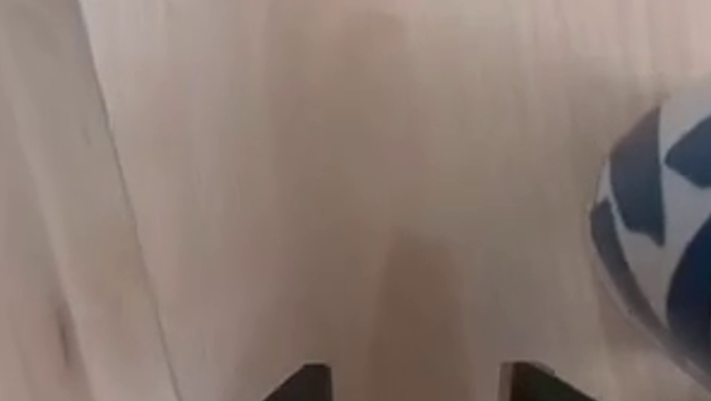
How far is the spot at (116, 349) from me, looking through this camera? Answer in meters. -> 0.227 m
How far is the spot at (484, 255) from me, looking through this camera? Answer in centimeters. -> 19.3 cm
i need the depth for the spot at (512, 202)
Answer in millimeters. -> 193 mm
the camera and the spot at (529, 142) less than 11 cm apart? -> No
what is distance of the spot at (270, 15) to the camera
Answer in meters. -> 0.186 m
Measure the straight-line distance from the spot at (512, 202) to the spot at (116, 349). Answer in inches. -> 4.8 in
